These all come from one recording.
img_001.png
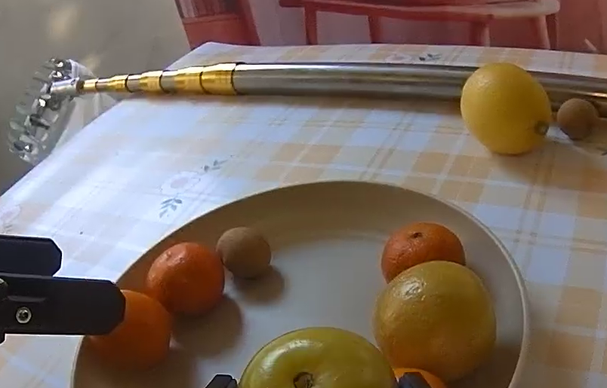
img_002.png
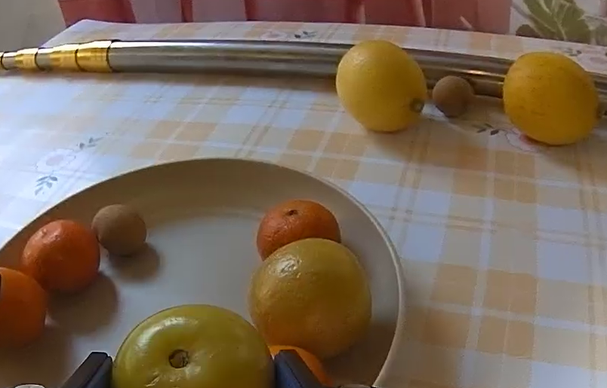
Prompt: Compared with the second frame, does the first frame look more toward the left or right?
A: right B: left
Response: B: left

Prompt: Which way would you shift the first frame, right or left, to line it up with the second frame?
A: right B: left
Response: B: left

